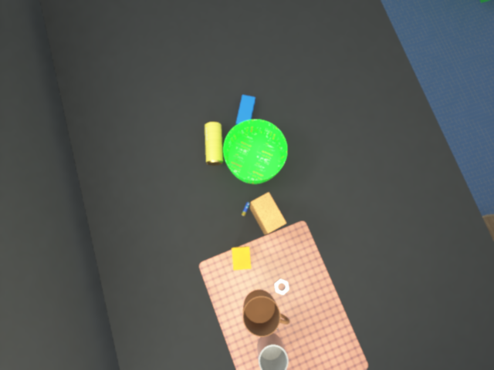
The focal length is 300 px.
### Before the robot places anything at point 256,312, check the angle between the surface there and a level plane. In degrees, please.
0°

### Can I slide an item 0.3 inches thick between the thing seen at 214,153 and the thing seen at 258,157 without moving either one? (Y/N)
Y

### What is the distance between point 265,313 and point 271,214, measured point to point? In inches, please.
12.4 inches

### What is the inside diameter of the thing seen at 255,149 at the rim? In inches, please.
7.4 inches

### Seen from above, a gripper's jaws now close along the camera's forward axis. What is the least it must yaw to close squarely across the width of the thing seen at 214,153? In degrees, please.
86°

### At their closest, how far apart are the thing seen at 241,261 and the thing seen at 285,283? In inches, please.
3.5 inches

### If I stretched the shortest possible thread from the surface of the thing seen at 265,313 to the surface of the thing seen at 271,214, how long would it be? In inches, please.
6.4 inches

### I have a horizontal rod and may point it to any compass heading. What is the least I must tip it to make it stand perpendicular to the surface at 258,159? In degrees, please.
90°

